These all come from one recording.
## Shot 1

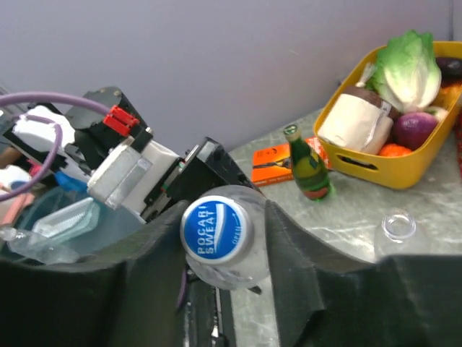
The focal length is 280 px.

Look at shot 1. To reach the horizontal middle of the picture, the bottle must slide left.
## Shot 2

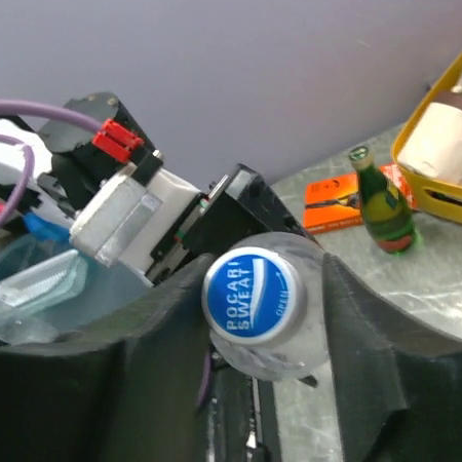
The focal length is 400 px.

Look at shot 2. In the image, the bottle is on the right.
